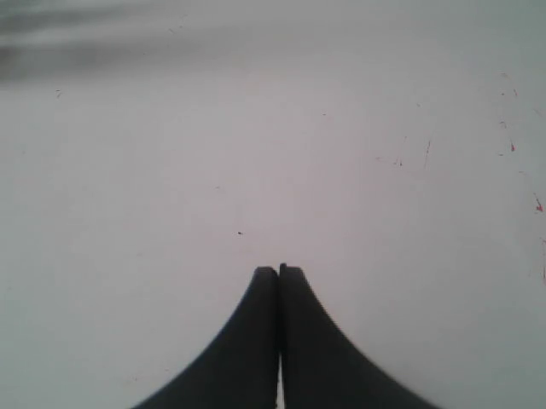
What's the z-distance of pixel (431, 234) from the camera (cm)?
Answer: approx. 31.0cm
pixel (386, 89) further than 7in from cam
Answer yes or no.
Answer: yes
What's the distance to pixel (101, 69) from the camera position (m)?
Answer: approx. 0.486m
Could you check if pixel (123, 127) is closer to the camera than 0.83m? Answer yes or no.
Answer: yes
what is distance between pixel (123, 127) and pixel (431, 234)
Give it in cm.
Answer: approx. 29.8cm
